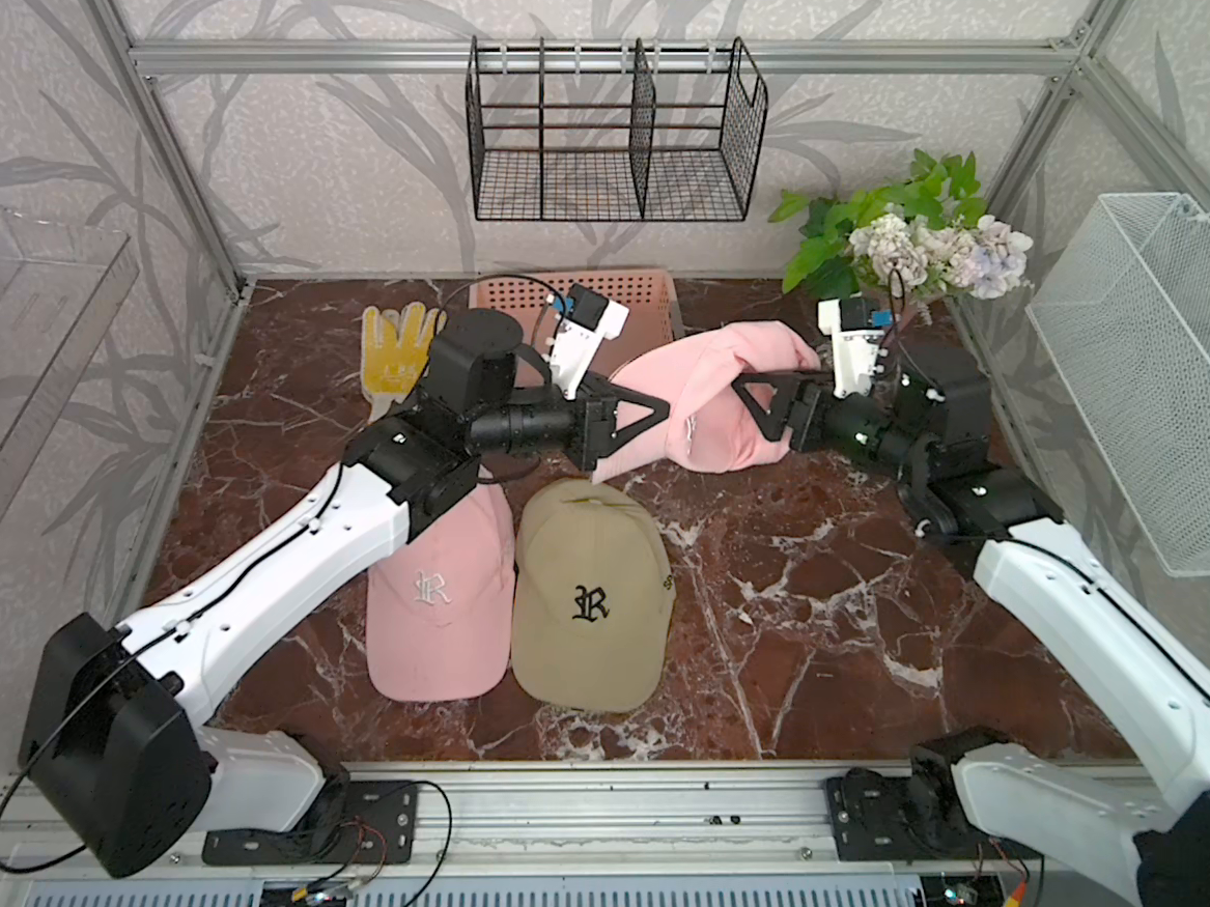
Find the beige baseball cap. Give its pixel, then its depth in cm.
(594, 597), 83.1 cm
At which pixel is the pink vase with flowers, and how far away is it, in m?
(911, 247), 0.852 m
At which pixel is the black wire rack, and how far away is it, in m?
(554, 133), 1.068 m
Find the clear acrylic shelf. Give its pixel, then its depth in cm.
(21, 319), 75.8 cm
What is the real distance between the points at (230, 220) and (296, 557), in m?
0.835
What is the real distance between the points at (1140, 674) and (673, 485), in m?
0.583
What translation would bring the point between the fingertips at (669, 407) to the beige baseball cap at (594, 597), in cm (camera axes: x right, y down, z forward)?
-6.1, 21.9, 14.2
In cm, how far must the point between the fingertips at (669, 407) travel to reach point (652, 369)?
3.8
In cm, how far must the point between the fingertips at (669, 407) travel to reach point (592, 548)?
23.1
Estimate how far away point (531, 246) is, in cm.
122.6
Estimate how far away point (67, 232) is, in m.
0.876
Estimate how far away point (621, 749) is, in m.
0.798
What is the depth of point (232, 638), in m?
0.441
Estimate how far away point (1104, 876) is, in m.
0.505
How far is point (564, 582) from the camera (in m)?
0.852
